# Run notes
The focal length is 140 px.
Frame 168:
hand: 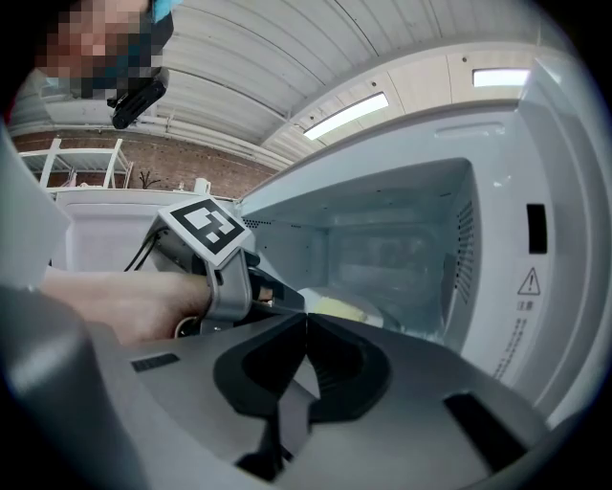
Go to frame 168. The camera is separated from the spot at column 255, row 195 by 18.1 cm.
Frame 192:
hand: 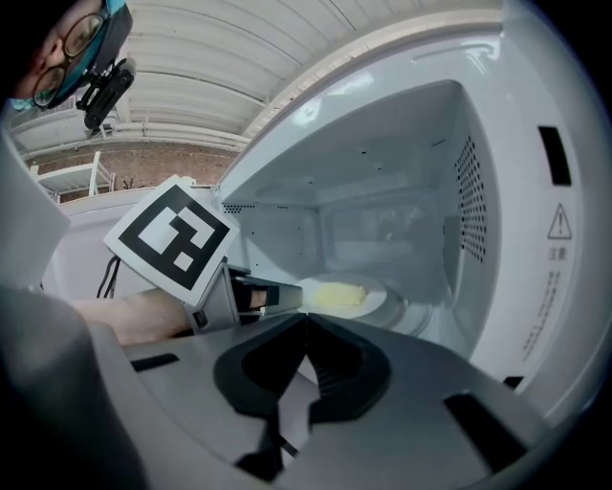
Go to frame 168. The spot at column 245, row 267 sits 11.3 cm from the camera.
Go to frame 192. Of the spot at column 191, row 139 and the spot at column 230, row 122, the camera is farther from the spot at column 230, row 122.
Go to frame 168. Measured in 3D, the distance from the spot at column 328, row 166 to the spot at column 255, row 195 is 12.1 cm.
